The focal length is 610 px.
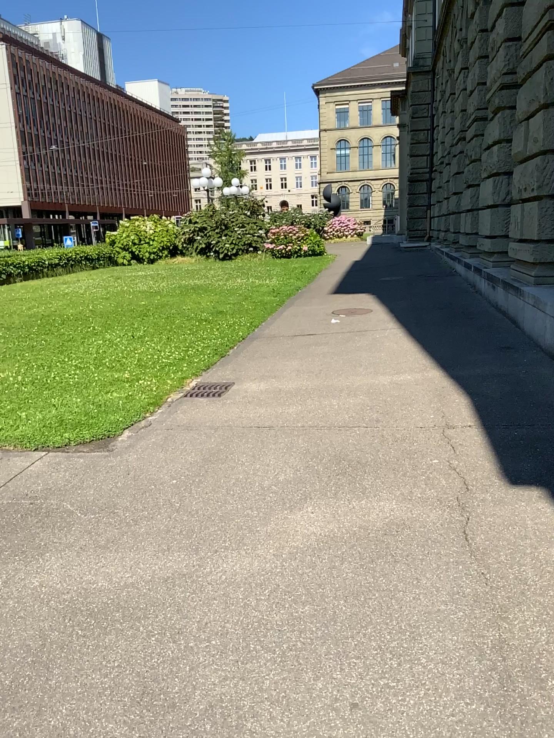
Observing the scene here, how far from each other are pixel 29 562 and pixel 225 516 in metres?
0.97

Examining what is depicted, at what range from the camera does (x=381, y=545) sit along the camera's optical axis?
2.83m

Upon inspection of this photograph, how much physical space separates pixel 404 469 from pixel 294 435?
3.07 ft

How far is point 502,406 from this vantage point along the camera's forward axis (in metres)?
4.61

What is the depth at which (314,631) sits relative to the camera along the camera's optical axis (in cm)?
226

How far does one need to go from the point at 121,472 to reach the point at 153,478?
253mm

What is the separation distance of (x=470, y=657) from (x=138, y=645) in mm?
1174

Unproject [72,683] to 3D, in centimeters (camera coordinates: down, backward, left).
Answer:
(110, -209, 69)

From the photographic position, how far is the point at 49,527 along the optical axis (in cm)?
321

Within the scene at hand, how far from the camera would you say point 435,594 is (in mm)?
2430

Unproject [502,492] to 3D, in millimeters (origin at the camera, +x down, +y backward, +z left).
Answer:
(699, -3244, -1196)

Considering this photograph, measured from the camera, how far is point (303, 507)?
3271 millimetres

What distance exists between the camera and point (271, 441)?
426 cm

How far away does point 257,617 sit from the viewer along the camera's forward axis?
2.37 meters

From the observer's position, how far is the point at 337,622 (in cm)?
230

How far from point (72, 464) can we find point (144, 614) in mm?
1906

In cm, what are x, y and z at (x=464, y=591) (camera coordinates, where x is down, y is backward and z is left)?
(91, -244, -75)

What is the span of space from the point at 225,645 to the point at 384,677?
574 mm
